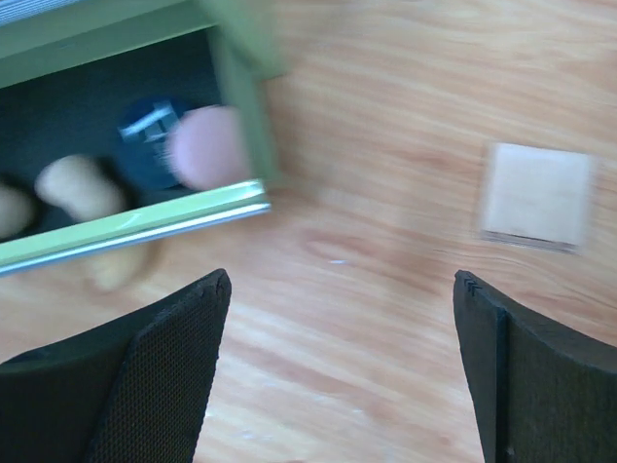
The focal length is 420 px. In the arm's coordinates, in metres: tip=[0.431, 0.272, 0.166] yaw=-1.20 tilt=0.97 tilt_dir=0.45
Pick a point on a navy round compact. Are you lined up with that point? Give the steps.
Navy round compact: pixel (155, 114)
Spot straight below the gripper: (375, 274)
Gap right in the image ≈ -0.143 m
Gap up in the image ≈ 0.106 m
Image right, in the arm's axes = (cos(yaw), sin(yaw)) = (cos(-1.20), sin(-1.20)) = (0.362, -0.932)
Image up, in the arm's axes = (-sin(yaw), cos(yaw)) = (0.932, 0.362)
Move = gap right * image right + gap up * image up = -0.143 * (0.362, -0.932) + 0.106 * (0.932, 0.362) = (0.047, 0.172) m
Goal = tip + move = (0.431, 0.272) + (0.047, 0.172) = (0.478, 0.444) m
Distance to move = sqrt(0.047^2 + 0.172^2) = 0.178 m
Lined up (within 0.02 m)? 0.178 >= 0.02, so no
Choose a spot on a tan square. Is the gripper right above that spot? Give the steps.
Tan square: pixel (539, 179)
Spot straight below the gripper: (375, 274)
Gap right in the image ≈ 0.110 m
Gap up in the image ≈ 0.063 m
Image right, in the arm's axes = (cos(yaw), sin(yaw)) = (cos(-1.20), sin(-1.20)) = (0.362, -0.932)
Image up, in the arm's axes = (-sin(yaw), cos(yaw)) = (0.932, 0.362)
Move = gap right * image right + gap up * image up = 0.110 * (0.362, -0.932) + 0.063 * (0.932, 0.362) = (0.099, -0.080) m
Goal = tip + move = (0.431, 0.272) + (0.099, -0.080) = (0.530, 0.192) m
Distance to move = sqrt(0.099^2 + (-0.080)^2) = 0.127 m
Lined up (within 0.02 m)? 0.127 >= 0.02, so no
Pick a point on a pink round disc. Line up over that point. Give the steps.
Pink round disc: pixel (206, 146)
Spot straight below the gripper: (375, 274)
Gap right in the image ≈ -0.100 m
Gap up in the image ≈ 0.080 m
Image right, in the arm's axes = (cos(yaw), sin(yaw)) = (cos(-1.20), sin(-1.20)) = (0.362, -0.932)
Image up, in the arm's axes = (-sin(yaw), cos(yaw)) = (0.932, 0.362)
Move = gap right * image right + gap up * image up = -0.100 * (0.362, -0.932) + 0.080 * (0.932, 0.362) = (0.038, 0.122) m
Goal = tip + move = (0.431, 0.272) + (0.038, 0.122) = (0.469, 0.394) m
Distance to move = sqrt(0.038^2 + 0.122^2) = 0.128 m
Lined up before the move (within 0.02 m)? 0.128 >= 0.02, so no
